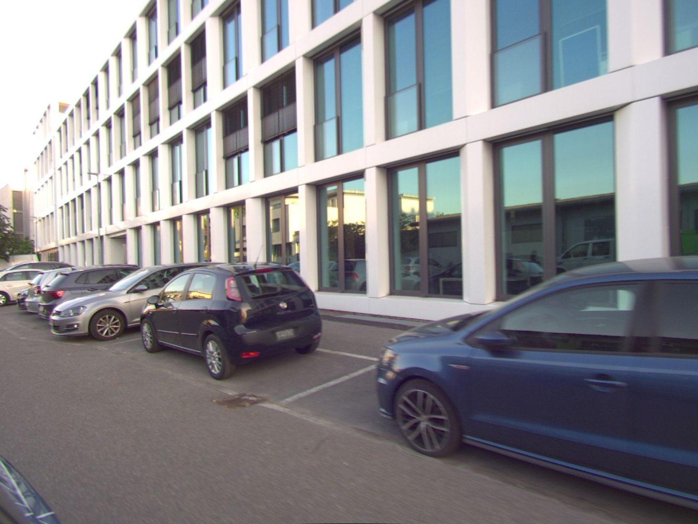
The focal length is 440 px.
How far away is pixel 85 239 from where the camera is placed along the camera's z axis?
31.9 metres

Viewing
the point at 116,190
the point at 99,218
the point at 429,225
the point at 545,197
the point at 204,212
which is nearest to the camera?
the point at 545,197

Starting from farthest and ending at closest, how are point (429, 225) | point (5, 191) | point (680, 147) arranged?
point (5, 191)
point (429, 225)
point (680, 147)

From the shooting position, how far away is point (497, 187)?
26.2 ft

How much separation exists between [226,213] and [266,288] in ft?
34.9

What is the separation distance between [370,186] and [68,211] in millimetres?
37659

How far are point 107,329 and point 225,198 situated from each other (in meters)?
7.16

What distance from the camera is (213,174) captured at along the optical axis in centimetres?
1591

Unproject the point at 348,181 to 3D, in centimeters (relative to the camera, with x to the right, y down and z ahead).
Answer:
(0, -202, 1127)

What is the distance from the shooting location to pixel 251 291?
6075 millimetres

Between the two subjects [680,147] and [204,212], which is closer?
[680,147]

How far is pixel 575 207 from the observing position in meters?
21.8

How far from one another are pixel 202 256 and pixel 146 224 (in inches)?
213

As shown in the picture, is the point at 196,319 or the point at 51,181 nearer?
the point at 196,319

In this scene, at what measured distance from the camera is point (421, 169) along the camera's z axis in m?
9.25

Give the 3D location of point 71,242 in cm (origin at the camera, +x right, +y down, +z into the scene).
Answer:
(-2262, -158, 3579)

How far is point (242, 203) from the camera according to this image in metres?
14.9

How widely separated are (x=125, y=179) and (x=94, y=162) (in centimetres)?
831

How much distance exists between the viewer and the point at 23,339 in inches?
382

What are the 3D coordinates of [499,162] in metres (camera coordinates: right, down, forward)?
(2.76, -1.77, 7.92)

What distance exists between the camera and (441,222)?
28.8 m

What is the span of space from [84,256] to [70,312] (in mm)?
29424

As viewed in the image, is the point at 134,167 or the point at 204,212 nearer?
the point at 204,212
